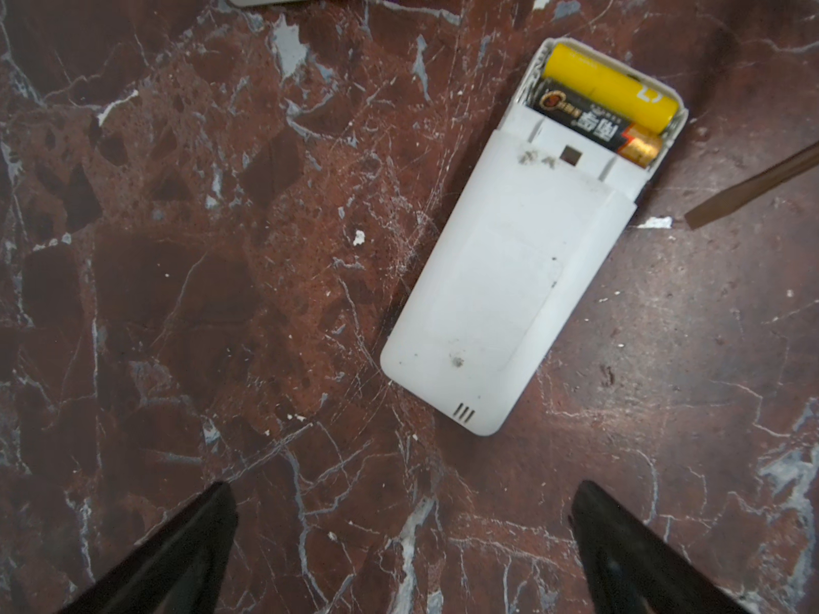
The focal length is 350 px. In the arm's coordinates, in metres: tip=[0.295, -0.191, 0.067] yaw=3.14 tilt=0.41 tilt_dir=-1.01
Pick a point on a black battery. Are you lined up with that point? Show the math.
Black battery: at (579, 113)
Going straight down, the gripper lands at: (432, 411)
Gap right in the image ≈ 0.051 m
Gap up in the image ≈ 0.107 m
Image right, in the arm's axes = (cos(yaw), sin(yaw)) = (cos(3.14), sin(3.14)) = (-1.000, 0.002)
Image up, in the arm's axes = (-sin(yaw), cos(yaw)) = (-0.002, -1.000)
Move = gap right × image right + gap up × image up = 0.051 × (-1.000, 0.002) + 0.107 × (-0.002, -1.000) = (-0.051, -0.107) m
New position = tip + move = (0.295, -0.191) + (-0.051, -0.107) = (0.244, -0.298) m
Distance to move = √((-0.051)² + (-0.107)²) = 0.119 m
Lined up (within 0.02 m)? 0.119 ≥ 0.02, so no
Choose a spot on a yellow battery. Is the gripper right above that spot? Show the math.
Yellow battery: at (630, 99)
Going straight down, the gripper lands at: (432, 411)
Gap right in the image ≈ 0.066 m
Gap up in the image ≈ 0.110 m
Image right, in the arm's axes = (cos(yaw), sin(yaw)) = (cos(3.14), sin(3.14)) = (-1.000, 0.002)
Image up, in the arm's axes = (-sin(yaw), cos(yaw)) = (-0.002, -1.000)
Move = gap right × image right + gap up × image up = 0.066 × (-1.000, 0.002) + 0.110 × (-0.002, -1.000) = (-0.066, -0.110) m
New position = tip + move = (0.295, -0.191) + (-0.066, -0.110) = (0.229, -0.301) m
Distance to move = √((-0.066)² + (-0.110)²) = 0.128 m
Lined up (within 0.02 m)? 0.128 ≥ 0.02, so no
